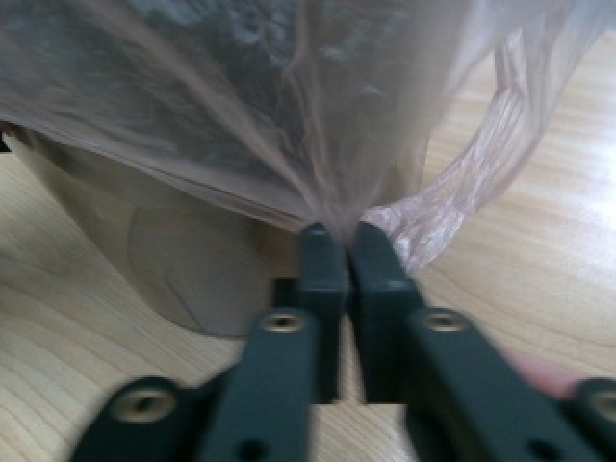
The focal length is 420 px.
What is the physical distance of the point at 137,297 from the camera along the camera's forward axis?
0.597 feet

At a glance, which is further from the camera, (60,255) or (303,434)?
(60,255)

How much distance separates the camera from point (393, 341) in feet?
0.25

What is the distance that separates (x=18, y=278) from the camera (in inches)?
7.85

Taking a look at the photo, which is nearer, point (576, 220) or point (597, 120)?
point (576, 220)

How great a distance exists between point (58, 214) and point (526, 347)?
0.23 m

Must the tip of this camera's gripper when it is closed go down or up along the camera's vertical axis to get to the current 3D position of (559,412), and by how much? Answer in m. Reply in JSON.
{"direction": "down", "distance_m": 0.018}

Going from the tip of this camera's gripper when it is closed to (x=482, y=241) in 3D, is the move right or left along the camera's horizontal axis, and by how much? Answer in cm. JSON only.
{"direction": "right", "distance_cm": 6.7}

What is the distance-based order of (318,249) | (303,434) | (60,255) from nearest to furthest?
(303,434), (318,249), (60,255)

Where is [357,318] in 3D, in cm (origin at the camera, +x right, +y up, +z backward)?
(0.9, -1.7, -8.1)

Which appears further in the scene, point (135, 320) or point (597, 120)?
point (597, 120)

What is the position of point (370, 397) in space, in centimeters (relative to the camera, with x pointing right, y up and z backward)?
(1.2, -3.2, -8.0)

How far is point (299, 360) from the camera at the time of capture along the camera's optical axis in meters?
0.06

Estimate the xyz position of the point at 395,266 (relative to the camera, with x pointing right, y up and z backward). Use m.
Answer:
(0.018, -0.007, -0.086)

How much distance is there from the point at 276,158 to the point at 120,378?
0.11 metres

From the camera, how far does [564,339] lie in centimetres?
14.7

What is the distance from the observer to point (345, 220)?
0.10m

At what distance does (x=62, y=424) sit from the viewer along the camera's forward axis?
14.8 cm

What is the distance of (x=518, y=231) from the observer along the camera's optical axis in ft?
0.59

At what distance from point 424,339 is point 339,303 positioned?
0.02 metres

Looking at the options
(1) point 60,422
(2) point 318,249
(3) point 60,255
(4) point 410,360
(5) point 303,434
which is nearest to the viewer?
(5) point 303,434

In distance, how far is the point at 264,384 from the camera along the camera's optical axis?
0.185 feet

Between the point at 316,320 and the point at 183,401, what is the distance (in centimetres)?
2.5

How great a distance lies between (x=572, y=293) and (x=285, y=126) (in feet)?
0.43

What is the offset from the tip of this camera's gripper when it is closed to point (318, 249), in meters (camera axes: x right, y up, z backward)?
(-0.006, 0.002, 0.020)

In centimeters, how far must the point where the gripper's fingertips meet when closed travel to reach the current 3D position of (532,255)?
10.3
